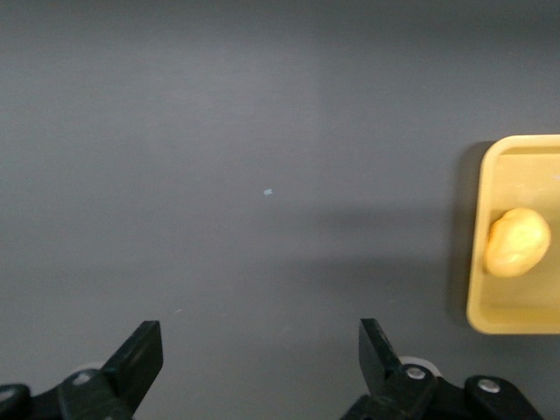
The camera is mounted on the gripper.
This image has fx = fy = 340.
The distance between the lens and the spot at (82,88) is 43 cm.
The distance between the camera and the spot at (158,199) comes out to 46 cm.
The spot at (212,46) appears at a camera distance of 42 cm.
